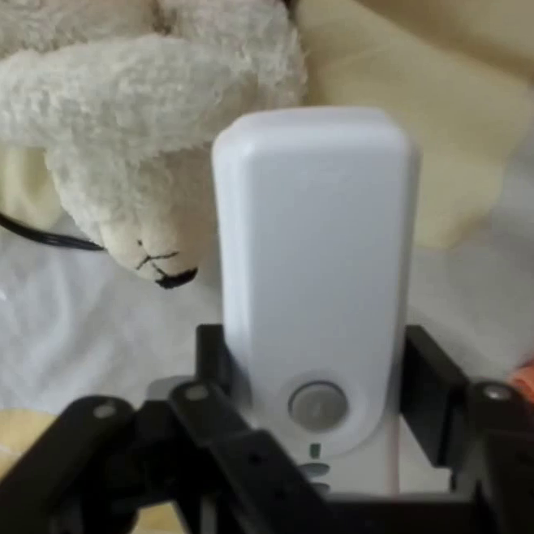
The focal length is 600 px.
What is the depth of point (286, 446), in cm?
15.2
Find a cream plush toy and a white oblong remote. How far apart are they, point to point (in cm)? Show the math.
Cream plush toy: pixel (134, 106), depth ~ 15.3 cm
White oblong remote: pixel (316, 244), depth ~ 13.0 cm
Gap across the image ~ 5.6 cm
Depth gap = 15.3 - 13.0 = 2.3 cm
Distance = sqrt(gap across the image**2 + depth gap**2) = sqrt(5.6**2 + 2.3**2) = 6.1 cm
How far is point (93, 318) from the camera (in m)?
0.303
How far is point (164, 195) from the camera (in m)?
0.186
